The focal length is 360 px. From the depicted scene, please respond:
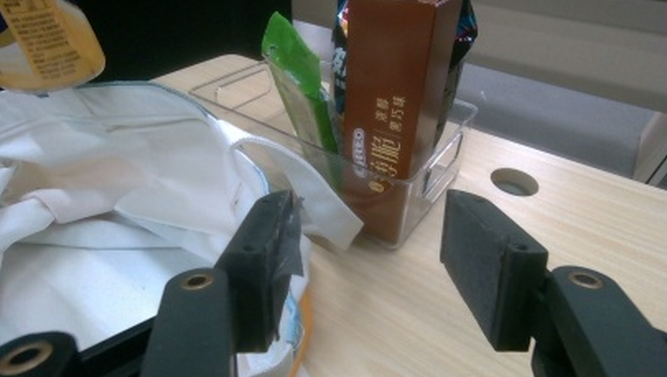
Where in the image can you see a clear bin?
(437, 160)

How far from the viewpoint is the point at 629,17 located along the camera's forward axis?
1.144 meters

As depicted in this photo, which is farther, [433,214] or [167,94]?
[433,214]

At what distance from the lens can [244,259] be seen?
0.070 meters

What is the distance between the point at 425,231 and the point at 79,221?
0.302 meters

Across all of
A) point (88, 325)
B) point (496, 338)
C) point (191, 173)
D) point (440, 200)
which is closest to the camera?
point (496, 338)

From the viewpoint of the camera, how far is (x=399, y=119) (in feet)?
0.765

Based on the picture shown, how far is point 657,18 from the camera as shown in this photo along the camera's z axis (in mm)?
1109

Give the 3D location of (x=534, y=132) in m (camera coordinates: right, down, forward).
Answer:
(0.989, -0.275, 1.747)

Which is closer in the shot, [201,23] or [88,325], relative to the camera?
[88,325]

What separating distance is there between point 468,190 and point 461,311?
0.497ft

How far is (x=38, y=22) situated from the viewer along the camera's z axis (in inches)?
7.58

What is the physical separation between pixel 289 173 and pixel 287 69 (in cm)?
11.3

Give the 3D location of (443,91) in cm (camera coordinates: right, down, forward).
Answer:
(7.8, -6.9, 25.3)

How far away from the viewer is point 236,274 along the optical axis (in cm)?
7.1

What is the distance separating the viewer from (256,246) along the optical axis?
7.3 cm

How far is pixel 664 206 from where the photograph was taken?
1.190 feet

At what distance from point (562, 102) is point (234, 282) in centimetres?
237.8
